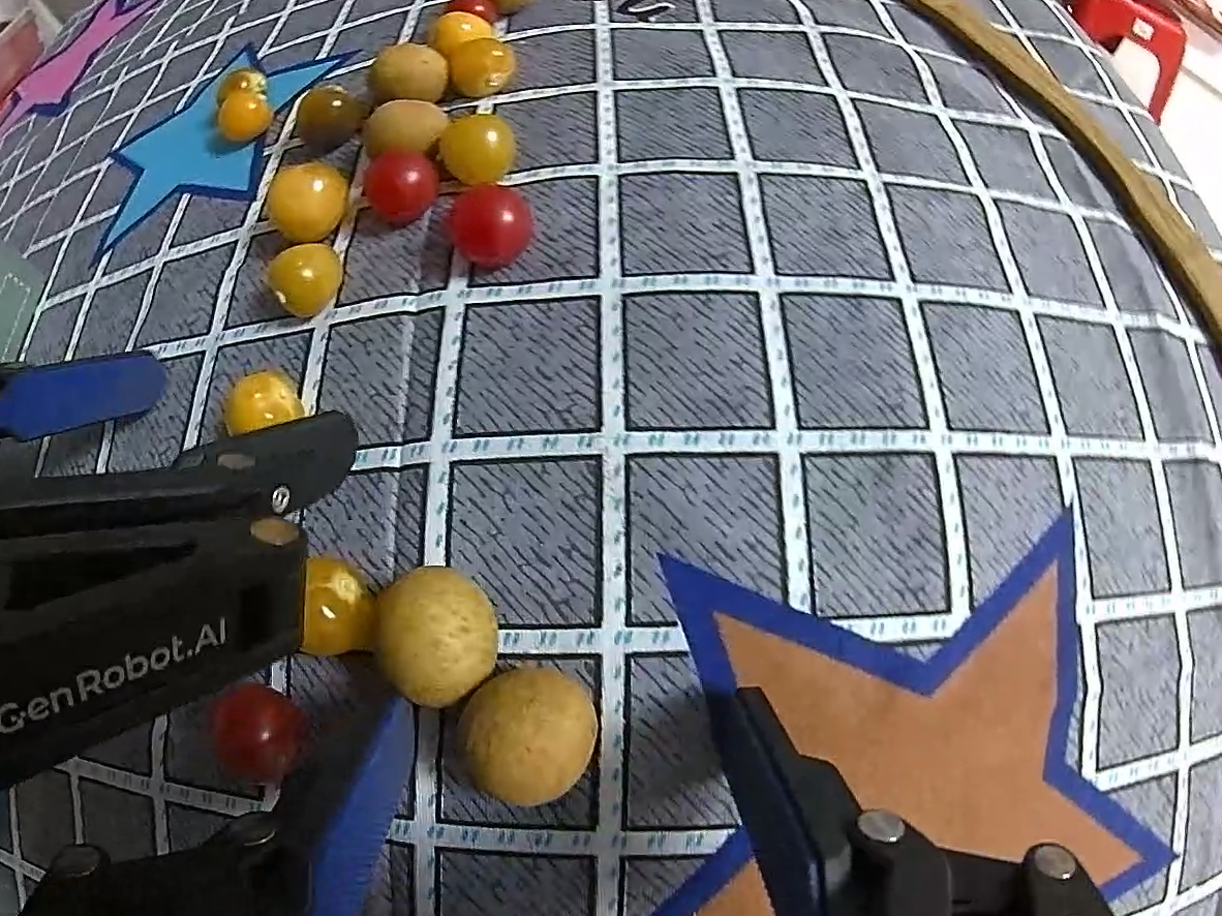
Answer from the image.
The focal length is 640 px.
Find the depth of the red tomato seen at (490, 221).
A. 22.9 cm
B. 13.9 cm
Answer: B
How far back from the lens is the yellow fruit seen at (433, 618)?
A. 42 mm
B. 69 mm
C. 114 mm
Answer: C
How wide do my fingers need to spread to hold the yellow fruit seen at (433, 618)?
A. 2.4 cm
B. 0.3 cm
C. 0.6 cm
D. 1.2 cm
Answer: A
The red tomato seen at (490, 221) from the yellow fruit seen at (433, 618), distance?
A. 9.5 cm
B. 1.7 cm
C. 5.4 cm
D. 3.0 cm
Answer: A
